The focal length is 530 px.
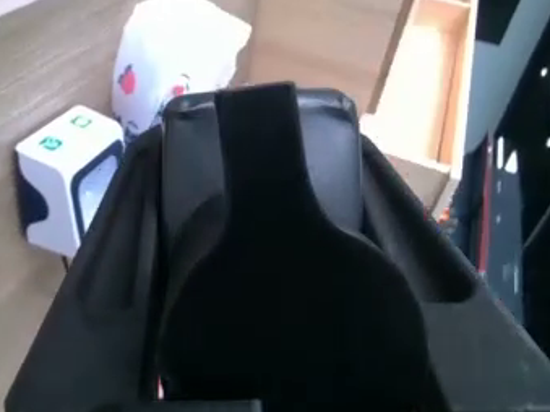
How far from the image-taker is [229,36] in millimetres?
530

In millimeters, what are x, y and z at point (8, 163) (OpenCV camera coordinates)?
(-218, -35, 407)

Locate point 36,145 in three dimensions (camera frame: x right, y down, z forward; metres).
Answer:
(-0.196, -0.050, 0.412)

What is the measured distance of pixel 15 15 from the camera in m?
0.35

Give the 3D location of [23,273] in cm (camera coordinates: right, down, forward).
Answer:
(-24.5, 6.6, 49.2)

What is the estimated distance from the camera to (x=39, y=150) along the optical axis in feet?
1.34

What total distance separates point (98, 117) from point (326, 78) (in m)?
0.57

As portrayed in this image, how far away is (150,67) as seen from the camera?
50.2cm

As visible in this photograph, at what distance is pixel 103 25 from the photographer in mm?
465

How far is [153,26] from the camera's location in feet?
1.61

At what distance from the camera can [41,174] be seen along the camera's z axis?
41.3cm

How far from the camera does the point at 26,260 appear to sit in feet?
1.61

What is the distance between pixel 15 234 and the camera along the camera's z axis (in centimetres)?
45.5

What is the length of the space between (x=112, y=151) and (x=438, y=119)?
38.59 inches

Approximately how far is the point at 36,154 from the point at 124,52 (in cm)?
15.8

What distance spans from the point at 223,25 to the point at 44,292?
1.124 ft
